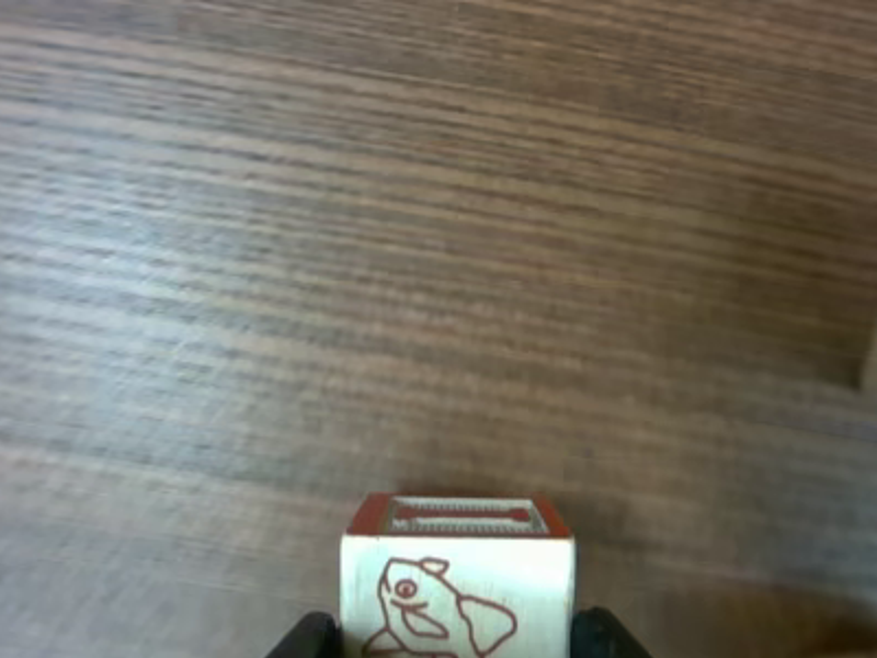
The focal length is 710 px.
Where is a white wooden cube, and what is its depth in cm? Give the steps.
Location: (454, 562)
Edge pixels: (342, 630), (567, 634)
Size in the image = √((567 - 342)² + (634 - 630)²) = 225 px
True size ≈ 2.9 cm
Distance = focal length × true size / size in the image = 710 × 2.9 / 225 = 9.2 cm
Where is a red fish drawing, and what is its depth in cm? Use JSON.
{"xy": [450, 626], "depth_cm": 9.1}
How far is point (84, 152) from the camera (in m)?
0.128
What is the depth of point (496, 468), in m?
0.128
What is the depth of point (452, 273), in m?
0.128
